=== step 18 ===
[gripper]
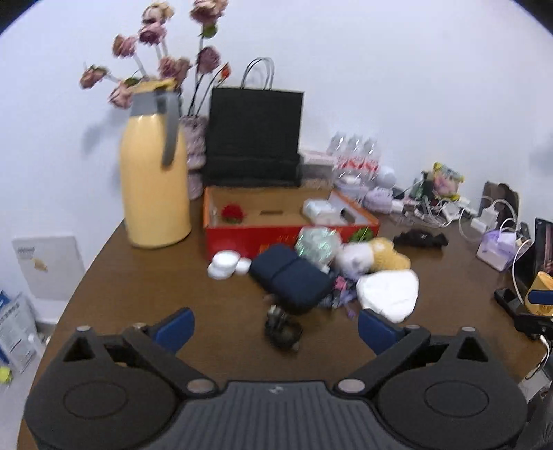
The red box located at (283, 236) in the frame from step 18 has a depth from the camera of 441mm.
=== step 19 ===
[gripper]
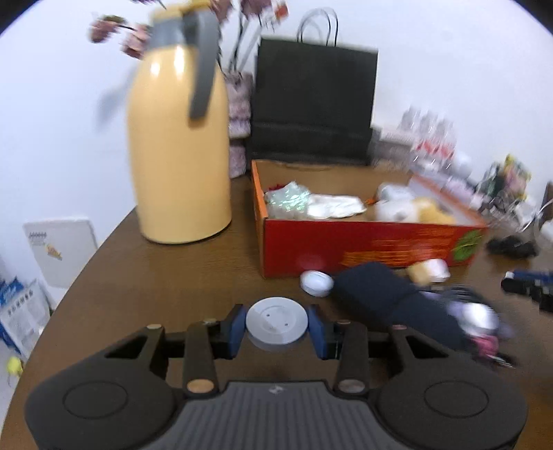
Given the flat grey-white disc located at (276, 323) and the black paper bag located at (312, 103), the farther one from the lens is the black paper bag.
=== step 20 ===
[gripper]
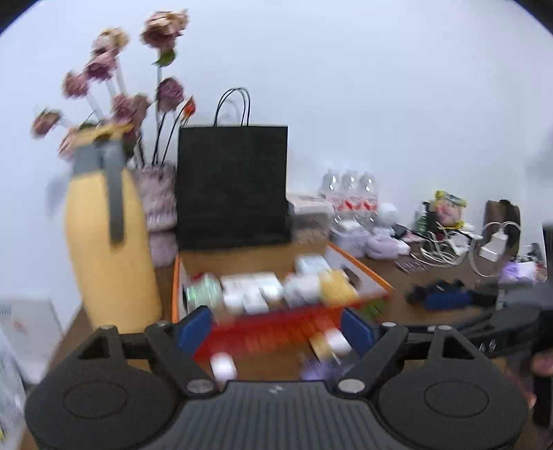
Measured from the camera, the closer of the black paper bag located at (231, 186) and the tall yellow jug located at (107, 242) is the tall yellow jug.
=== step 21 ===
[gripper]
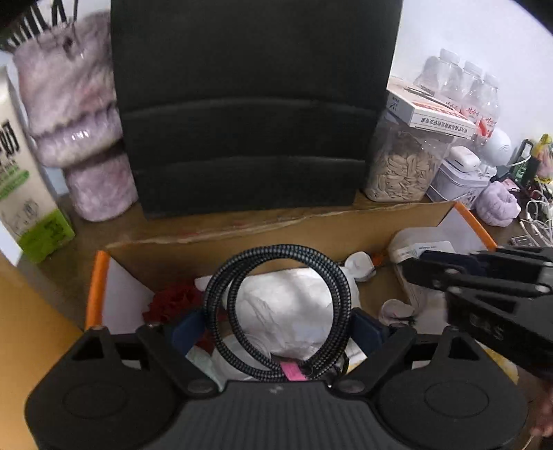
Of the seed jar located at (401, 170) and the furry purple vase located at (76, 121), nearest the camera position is the furry purple vase.
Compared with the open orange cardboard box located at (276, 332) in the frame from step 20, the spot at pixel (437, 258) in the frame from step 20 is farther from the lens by 349mm.
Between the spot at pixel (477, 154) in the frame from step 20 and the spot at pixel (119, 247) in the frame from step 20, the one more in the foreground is the spot at pixel (119, 247) in the frame from step 20.
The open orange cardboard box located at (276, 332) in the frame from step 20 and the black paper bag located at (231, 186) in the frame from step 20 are 356mm apart.
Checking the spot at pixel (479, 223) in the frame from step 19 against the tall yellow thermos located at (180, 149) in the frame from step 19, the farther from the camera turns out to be the spot at pixel (479, 223) in the frame from step 19.
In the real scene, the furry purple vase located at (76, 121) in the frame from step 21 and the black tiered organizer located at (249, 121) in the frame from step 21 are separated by 172mm, point to point.
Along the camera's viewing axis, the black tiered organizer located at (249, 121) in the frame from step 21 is 216mm out.
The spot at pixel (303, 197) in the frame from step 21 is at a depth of 293mm.
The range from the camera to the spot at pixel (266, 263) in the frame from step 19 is 269mm.
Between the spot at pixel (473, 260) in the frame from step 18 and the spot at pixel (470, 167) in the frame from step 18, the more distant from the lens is the spot at pixel (470, 167) in the frame from step 18.
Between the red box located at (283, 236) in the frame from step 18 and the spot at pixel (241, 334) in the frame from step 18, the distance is 195mm.
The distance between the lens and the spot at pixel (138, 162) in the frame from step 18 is 387mm.
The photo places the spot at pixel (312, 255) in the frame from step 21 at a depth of 127mm.
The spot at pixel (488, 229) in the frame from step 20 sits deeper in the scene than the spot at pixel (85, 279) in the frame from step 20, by 658mm.
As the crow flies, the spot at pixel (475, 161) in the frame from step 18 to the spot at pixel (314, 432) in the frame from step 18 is 1377mm.
